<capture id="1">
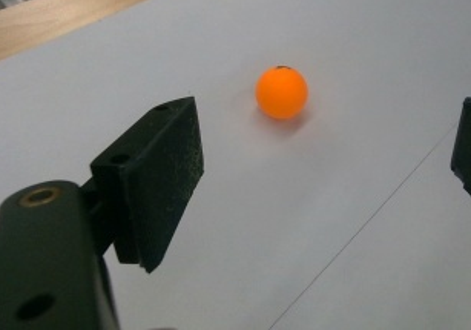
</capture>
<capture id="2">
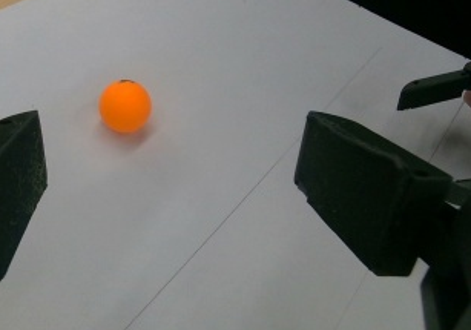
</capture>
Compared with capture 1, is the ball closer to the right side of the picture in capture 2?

no

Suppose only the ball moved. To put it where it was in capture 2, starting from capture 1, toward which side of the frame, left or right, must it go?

left

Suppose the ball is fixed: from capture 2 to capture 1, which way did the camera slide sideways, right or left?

left

